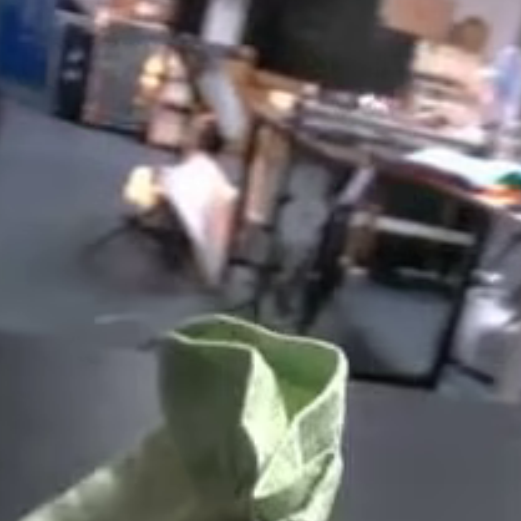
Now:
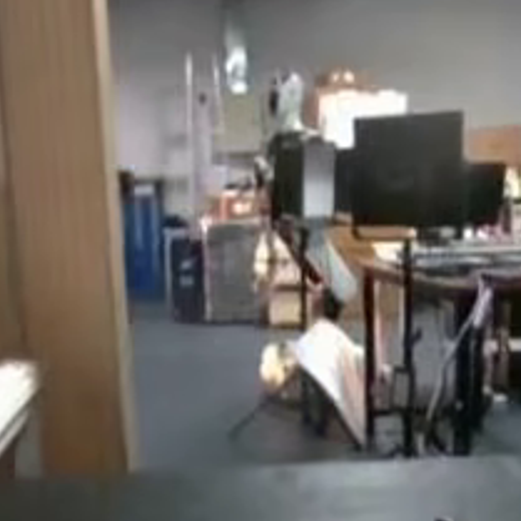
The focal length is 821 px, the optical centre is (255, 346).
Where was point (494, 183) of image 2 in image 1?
[403, 56]
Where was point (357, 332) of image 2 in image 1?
[235, 172]
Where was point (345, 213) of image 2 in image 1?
[248, 47]
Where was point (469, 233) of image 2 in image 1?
[367, 101]
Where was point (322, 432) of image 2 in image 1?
[177, 267]
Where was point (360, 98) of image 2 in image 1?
out of view
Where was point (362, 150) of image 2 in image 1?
out of view
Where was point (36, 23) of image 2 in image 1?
out of view
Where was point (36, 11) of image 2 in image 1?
out of view
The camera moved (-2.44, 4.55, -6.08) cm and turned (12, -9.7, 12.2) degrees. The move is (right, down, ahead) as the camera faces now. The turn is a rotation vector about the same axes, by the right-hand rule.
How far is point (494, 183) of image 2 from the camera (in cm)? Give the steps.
Match in image 1: (403, 56)
Lens distortion: small
Without the rotation = (403, 56) rotated by (-12, 9.7, -12.2) degrees = (492, 192)
Parallax in y = 192 - 183 = 9 px, too small to triangulate
Estimated depth: about 404.0 cm
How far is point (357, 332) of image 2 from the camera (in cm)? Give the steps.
Match in image 1: (235, 172)
Lens distortion: small
Without the rotation = (235, 172) rotated by (-12, 9.7, -12.2) degrees = (355, 338)
Parallax in y = 338 - 332 = 6 px, too small to triangulate
Estimated depth: about 433.8 cm
